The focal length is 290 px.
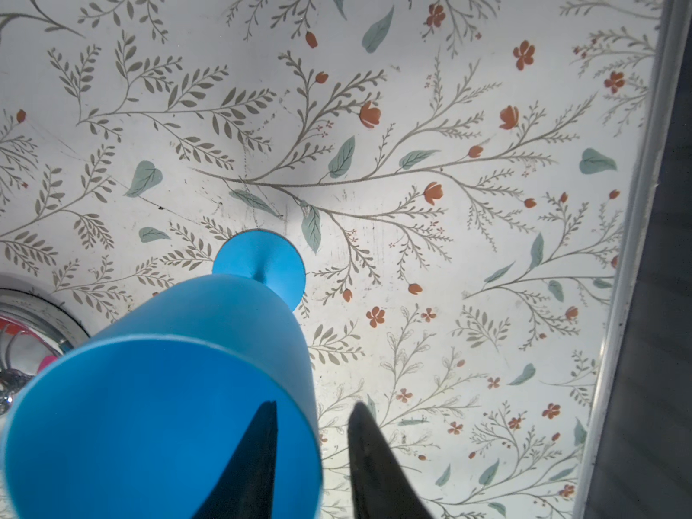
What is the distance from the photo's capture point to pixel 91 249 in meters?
0.20

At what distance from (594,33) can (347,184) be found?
0.20 meters

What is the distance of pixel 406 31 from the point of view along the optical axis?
0.21 metres

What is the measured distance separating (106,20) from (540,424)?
475 mm

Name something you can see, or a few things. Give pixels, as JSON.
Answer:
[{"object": "blue wine glass", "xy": [165, 405]}]

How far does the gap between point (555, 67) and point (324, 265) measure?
0.22 metres

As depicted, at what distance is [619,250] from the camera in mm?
274

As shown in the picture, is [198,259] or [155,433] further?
[198,259]

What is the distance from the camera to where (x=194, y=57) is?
18.8 centimetres

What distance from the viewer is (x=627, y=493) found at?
0.37m

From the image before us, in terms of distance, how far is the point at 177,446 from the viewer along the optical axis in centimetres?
11.2

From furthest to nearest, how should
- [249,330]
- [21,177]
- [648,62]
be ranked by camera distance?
[648,62], [21,177], [249,330]

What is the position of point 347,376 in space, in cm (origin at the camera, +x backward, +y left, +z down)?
(-26.4, 0.0, 9.8)

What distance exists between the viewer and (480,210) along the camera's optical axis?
247 mm

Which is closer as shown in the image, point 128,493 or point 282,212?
point 128,493

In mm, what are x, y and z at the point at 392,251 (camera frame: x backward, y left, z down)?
(-243, -36, -6)

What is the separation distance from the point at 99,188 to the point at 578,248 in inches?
15.17

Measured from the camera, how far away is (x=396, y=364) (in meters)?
0.27
